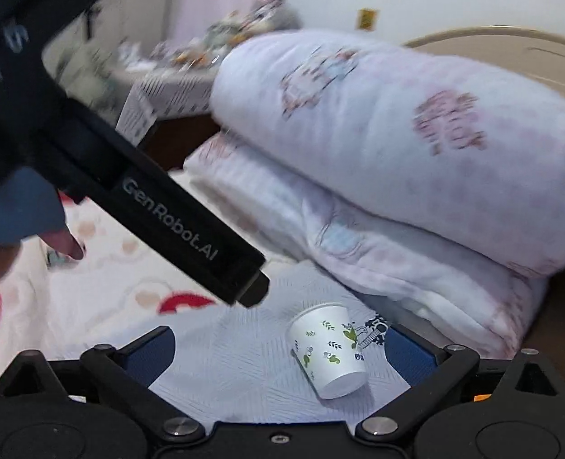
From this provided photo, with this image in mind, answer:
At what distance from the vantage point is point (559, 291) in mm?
385

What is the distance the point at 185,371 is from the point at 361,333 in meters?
0.215

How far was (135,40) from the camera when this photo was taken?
7.073 ft

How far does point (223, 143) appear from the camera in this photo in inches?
24.27

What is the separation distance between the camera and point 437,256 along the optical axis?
0.373 meters

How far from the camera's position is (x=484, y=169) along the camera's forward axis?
29.0 cm

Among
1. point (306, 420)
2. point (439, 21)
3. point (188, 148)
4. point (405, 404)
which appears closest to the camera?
point (405, 404)

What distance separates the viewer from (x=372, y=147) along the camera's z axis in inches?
15.09

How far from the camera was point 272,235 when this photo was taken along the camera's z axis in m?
0.571

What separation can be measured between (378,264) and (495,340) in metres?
0.178

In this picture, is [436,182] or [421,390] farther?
[436,182]

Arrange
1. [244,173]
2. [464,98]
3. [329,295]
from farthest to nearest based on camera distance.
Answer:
[244,173] → [329,295] → [464,98]

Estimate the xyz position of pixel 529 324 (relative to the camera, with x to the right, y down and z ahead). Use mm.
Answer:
(339, 124, 358)

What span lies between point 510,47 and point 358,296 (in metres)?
0.748

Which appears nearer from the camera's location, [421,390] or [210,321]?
[421,390]

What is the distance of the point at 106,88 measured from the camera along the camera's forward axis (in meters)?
1.279

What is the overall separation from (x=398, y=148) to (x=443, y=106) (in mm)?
71

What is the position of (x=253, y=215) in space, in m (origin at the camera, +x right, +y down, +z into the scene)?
(-0.050, -0.023, 0.570)

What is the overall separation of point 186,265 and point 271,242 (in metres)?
0.465

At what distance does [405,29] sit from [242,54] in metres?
0.696

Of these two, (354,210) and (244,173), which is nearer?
(354,210)

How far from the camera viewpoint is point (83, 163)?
93mm

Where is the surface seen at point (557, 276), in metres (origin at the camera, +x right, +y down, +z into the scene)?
(0.452, 0.068, 0.413)
